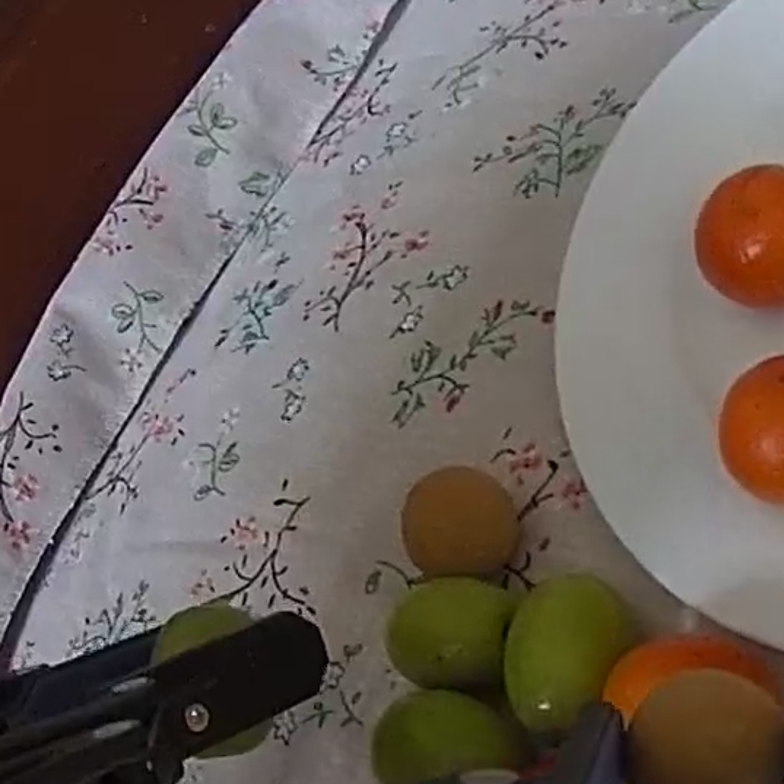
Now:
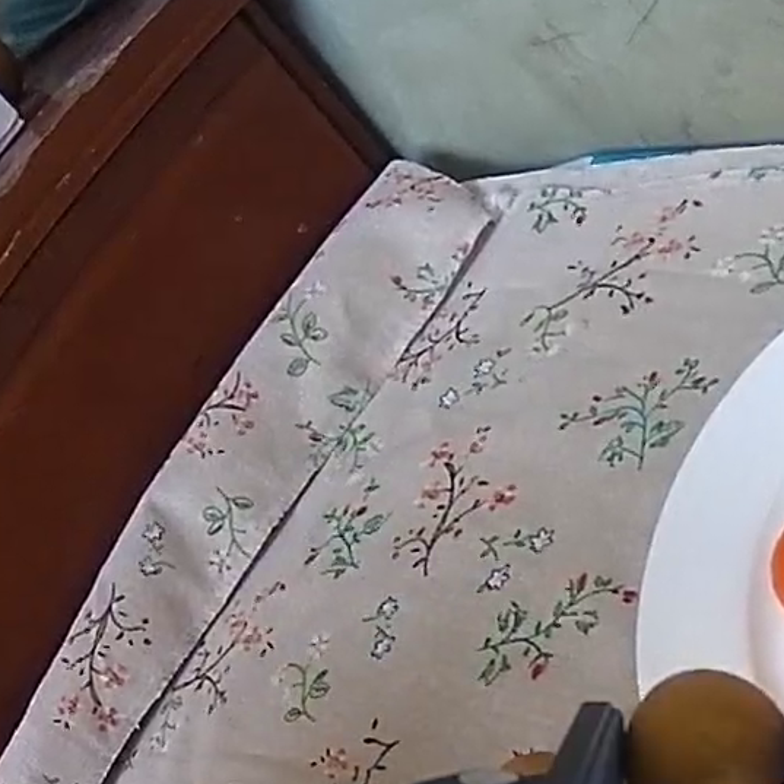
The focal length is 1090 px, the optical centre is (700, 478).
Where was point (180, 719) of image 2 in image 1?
[93, 525]
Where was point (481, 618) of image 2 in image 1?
[393, 362]
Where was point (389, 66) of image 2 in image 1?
out of view
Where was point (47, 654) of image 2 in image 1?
out of view
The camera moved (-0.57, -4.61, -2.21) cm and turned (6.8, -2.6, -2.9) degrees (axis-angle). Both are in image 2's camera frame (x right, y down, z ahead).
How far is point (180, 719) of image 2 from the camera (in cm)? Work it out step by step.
Same point in image 1: (93, 525)
Lens distortion: too large to triangulate
Depth by eye: about 39.8 cm
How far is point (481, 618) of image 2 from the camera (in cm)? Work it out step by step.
Same point in image 1: (393, 362)
Lens distortion: too large to triangulate
Depth by eye: about 34.7 cm
